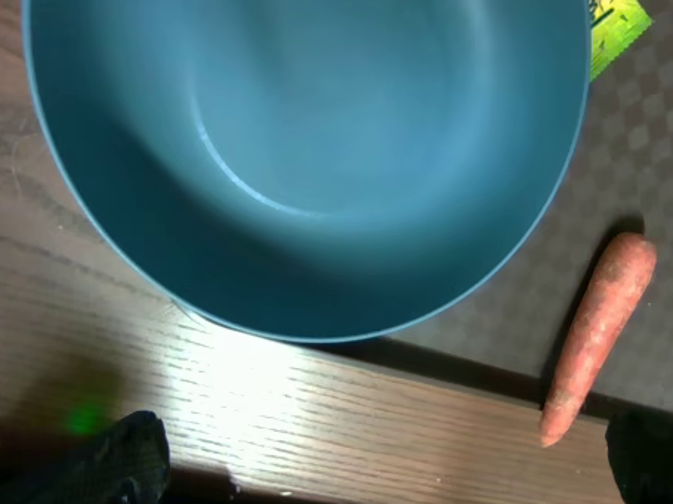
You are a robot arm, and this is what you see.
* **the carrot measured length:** 4.9in
